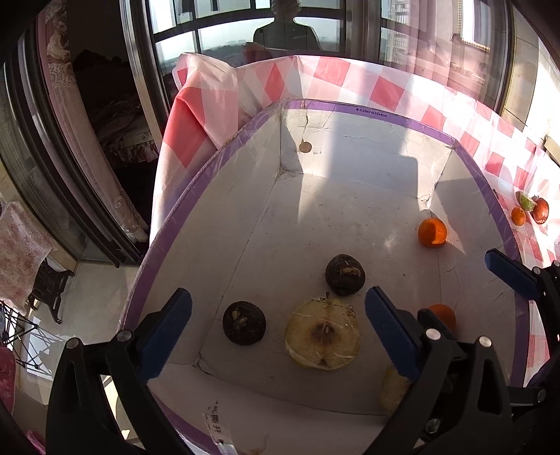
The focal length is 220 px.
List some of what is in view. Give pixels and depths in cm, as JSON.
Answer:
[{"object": "wrapped half apple", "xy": [322, 337], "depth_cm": 15.3}, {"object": "small orange", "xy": [432, 232], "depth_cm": 21.3}]

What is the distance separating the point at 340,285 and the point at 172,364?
17.0 centimetres

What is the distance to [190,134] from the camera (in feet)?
0.475

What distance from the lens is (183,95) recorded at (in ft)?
0.410

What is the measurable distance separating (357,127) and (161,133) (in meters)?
0.507

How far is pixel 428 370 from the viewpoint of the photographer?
0.046 m

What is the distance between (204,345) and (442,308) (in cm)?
23.5

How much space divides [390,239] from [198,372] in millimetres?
260

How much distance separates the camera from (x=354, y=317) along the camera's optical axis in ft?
0.542

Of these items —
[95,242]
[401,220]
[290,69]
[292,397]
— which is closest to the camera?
[292,397]

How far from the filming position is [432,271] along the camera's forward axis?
0.698ft

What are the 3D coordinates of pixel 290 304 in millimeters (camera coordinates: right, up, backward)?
(11, -73, -206)

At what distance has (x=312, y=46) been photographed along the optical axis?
0.379 meters

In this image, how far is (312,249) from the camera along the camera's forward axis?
0.799 ft

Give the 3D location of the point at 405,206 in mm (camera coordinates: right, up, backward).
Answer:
(184, 35, -276)

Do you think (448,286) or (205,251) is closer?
(205,251)

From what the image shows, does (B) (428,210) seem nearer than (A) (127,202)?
Yes

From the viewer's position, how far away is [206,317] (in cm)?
18.3
